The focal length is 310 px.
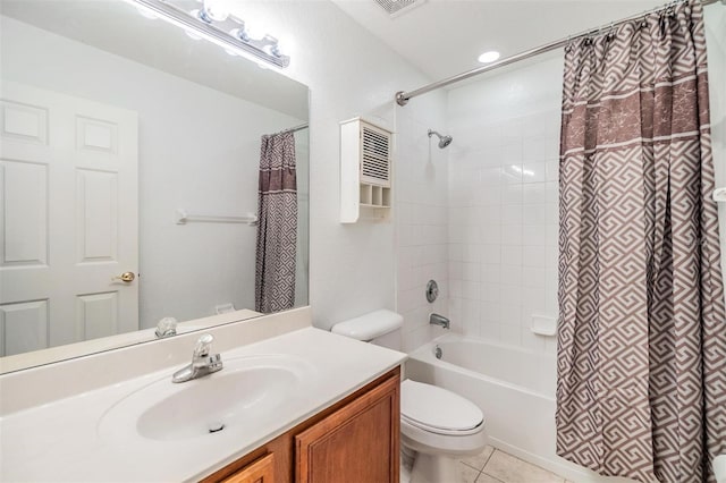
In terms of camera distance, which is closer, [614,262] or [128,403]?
[128,403]

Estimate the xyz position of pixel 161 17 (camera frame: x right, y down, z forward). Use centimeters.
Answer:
(-65, -72, 99)

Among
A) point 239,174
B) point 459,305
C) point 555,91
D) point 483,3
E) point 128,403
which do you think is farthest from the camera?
point 459,305

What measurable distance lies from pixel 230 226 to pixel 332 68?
940 mm

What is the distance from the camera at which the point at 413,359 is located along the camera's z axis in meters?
2.00

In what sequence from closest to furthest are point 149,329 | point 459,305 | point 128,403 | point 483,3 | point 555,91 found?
point 128,403 → point 149,329 → point 483,3 → point 555,91 → point 459,305

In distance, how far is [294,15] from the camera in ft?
4.40

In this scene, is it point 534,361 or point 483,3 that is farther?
point 534,361

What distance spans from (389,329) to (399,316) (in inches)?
5.1

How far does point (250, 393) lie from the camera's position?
0.98 m

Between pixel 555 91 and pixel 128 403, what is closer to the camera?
pixel 128 403

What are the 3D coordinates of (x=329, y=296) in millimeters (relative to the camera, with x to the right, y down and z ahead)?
(-166, 272, 1524)

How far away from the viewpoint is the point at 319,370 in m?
0.96

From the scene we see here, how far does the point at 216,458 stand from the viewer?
0.57 metres

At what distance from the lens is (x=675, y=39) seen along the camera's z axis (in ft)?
3.92

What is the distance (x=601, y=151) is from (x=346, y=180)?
1.12m

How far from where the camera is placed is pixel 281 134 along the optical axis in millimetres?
1316

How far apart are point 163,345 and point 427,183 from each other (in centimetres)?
188

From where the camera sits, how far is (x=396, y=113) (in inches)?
76.7

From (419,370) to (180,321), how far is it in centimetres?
147

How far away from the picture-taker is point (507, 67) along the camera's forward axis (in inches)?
87.5

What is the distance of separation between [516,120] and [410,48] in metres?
0.94

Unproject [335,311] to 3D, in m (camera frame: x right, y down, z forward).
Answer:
(-0.14, 0.35, 1.55)
